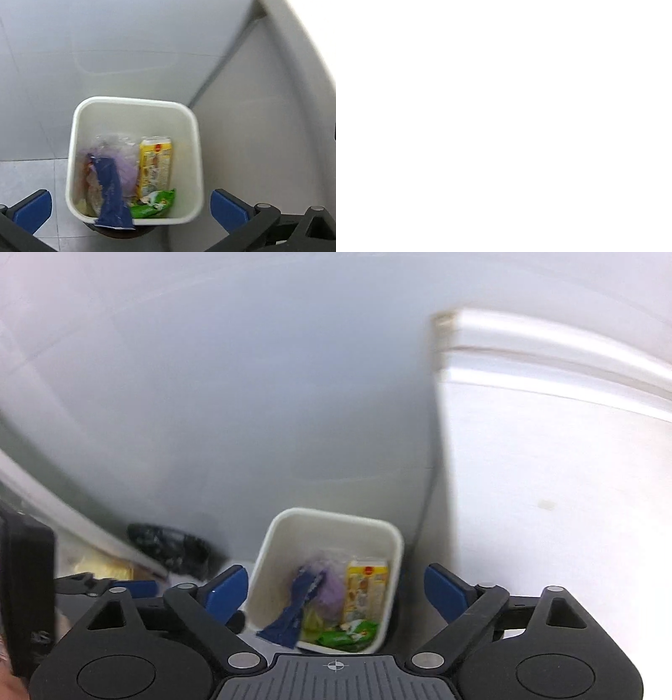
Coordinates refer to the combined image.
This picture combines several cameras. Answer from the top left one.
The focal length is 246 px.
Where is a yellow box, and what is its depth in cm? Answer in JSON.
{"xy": [155, 164], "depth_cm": 51.7}
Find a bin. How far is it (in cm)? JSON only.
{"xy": [80, 121], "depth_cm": 43.5}
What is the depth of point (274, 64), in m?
0.268
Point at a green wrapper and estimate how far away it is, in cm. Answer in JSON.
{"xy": [155, 201], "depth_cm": 48.8}
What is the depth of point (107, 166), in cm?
46.6
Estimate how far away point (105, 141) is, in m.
0.532
